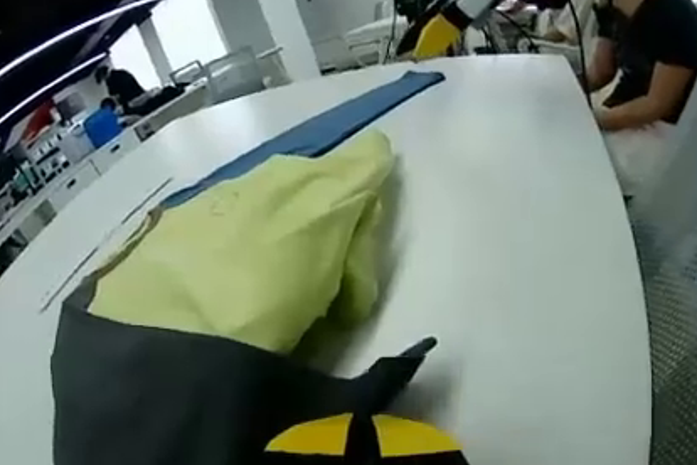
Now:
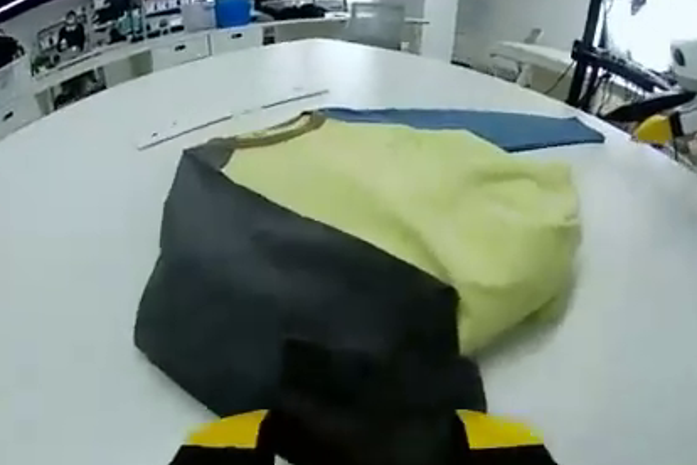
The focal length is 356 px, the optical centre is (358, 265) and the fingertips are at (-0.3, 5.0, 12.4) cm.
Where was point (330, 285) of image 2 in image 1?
[143, 381]
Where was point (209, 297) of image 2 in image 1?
[88, 425]
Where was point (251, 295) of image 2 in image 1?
[107, 413]
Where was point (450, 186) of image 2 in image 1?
[247, 227]
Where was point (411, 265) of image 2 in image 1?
[191, 334]
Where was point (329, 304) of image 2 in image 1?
[140, 398]
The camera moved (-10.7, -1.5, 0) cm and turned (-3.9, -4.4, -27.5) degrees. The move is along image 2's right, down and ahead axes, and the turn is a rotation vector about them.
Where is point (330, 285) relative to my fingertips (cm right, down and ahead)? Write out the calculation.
In image 1: (143, 381)
Lens distortion: too large to triangulate
Depth ≈ 17.5 cm
Right of the camera = (x − centre x) × depth / focal length = (330 − 358) × 17.5 / 356 = -1.4 cm
Down from the camera = (y − centre y) × depth / focal length = (285 − 265) × 17.5 / 356 = 1.0 cm
Offset = (right, down, depth) − fingertips = (-1.4, 1.0, 17.5) − (-0.3, 5.0, 12.4) = (-1.1, -4.0, 5.1) cm
Between the fingers? no
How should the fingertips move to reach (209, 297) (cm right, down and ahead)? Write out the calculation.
In image 1: (88, 425)
Lens distortion: too large to triangulate
Depth ≈ 17.2 cm
Right of the camera ≈ -7.7 cm
Down from the camera ≈ 1.6 cm
Offset = (right, down, depth) − fingertips = (-7.7, 1.6, 17.2) − (-0.3, 5.0, 12.4) = (-7.4, -3.4, 4.8) cm
Between the fingers? no
